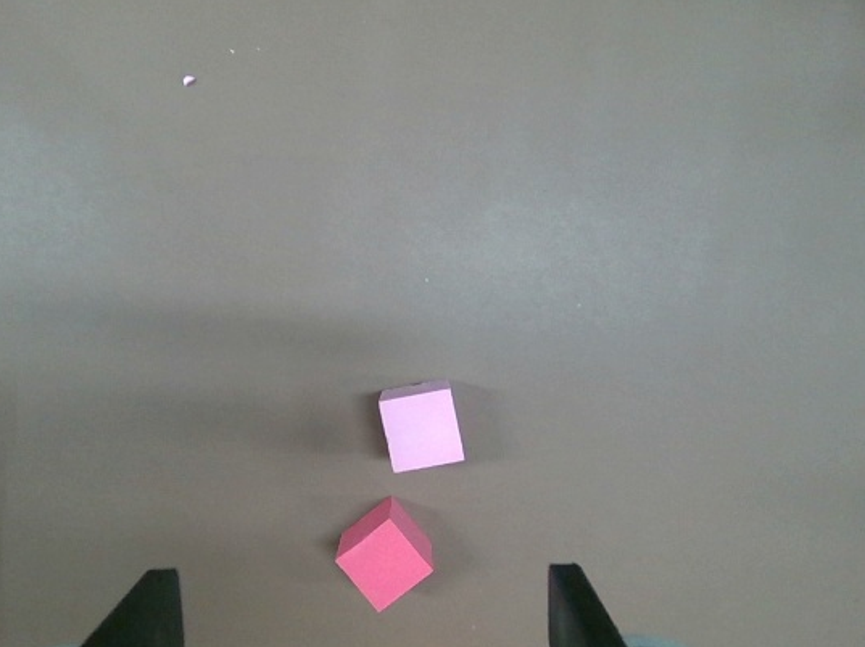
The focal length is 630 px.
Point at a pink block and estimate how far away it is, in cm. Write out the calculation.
Location: (384, 554)
Opposite edges: (352, 580), (418, 528)
Size in pixels = sqrt((418 - 352)^2 + (580 - 528)^2) = 84 px
Real size ≈ 7.0 cm
Depth = focal length * real size / size in pixels = 630 * 7.0 / 84 = 52.5 cm
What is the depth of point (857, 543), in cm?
56.3
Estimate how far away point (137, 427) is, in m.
0.571
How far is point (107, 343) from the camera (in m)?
0.564
